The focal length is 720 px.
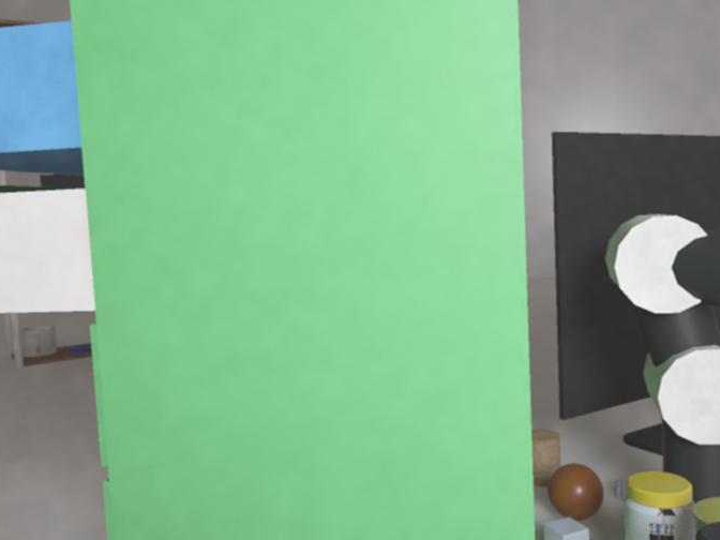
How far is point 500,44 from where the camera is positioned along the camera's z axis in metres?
0.406

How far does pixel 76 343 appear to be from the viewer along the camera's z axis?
2423 mm

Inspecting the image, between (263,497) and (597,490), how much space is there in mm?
523

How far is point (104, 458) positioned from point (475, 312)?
0.270 m

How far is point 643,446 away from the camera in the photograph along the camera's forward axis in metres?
1.085

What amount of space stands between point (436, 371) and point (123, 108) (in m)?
0.253

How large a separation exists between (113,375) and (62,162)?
207mm

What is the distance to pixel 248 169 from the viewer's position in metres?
0.446

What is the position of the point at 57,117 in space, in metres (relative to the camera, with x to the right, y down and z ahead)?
(-0.197, -0.100, 0.484)

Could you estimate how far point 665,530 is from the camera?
0.659 metres

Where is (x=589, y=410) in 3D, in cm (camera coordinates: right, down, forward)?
(31.6, 19.4, 97.6)

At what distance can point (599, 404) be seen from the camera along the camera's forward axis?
985 mm

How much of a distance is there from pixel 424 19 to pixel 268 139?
116 millimetres

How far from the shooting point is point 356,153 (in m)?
0.430

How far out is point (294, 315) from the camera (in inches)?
17.63

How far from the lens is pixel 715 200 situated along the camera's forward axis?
3.573ft

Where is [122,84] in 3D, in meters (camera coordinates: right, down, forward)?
(-0.147, -0.115, 0.459)
